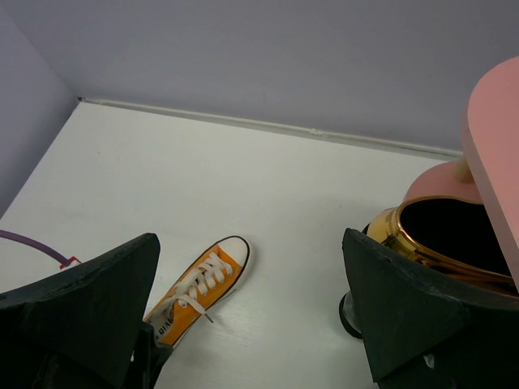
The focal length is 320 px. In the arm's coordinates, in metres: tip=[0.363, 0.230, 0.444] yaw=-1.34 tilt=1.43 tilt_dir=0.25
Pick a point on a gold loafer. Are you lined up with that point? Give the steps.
Gold loafer: pixel (434, 237)
Where the gripper would land if it went straight down: (282, 347)
Error right in the image ≈ 0.145 m
Error up in the image ≈ 0.054 m
Image right, in the arm's axes = (cos(yaw), sin(yaw)) = (cos(-1.34), sin(-1.34)) = (0.229, -0.973)
Image up, in the arm's axes = (-sin(yaw), cos(yaw)) = (0.973, 0.229)
Move = error right * image right + error up * image up = 0.145 * (0.229, -0.973) + 0.054 * (0.973, 0.229) = (0.086, -0.129) m
Target = tip + move = (0.363, 0.230) + (0.086, -0.129) = (0.449, 0.101) m
Distance to move = sqrt(0.086^2 + (-0.129)^2) = 0.155 m
Lined up (within 0.02 m)? 0.155 >= 0.02, so no
